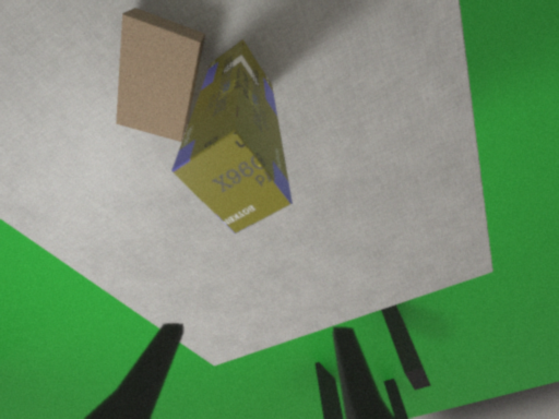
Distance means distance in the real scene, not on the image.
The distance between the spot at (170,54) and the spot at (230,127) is 202 millimetres.
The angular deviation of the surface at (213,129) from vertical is 0°.
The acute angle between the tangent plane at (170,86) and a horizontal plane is 0°.
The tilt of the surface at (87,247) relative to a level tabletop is 0°.
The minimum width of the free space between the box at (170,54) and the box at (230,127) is 12 millimetres.
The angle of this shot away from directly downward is 39°.
